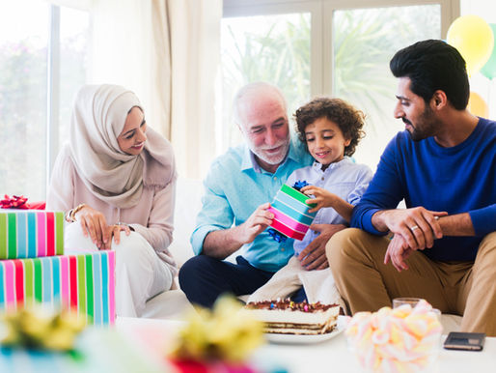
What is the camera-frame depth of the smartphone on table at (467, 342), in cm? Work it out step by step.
Edges: (444, 340), (484, 342)
Physical size across the view ≈ 8.1 cm
Size in the image = √((484 − 444)² + (342 − 340)²) = 40 px
Focal length ≈ 600 px
Depth = focal length × physical size ÷ size in the image = 600 × 8.1 ÷ 40 = 121.5 cm
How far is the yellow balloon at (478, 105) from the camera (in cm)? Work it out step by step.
Edges: (477, 93), (477, 116)
Physical size across the view ≈ 12.9 cm
Size in the image = 116 − 93 = 23 px
Depth = focal length × physical size ÷ size in the image = 600 × 12.9 ÷ 23 = 336.5 cm
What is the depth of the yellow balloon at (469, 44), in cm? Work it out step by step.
Edges: (457, 17), (487, 62)
Physical size across the view ≈ 27.0 cm
Size in the image = √((487 − 457)² + (62 − 17)²) = 54 px
Depth = focal length × physical size ÷ size in the image = 600 × 27.0 ÷ 54 = 300.0 cm
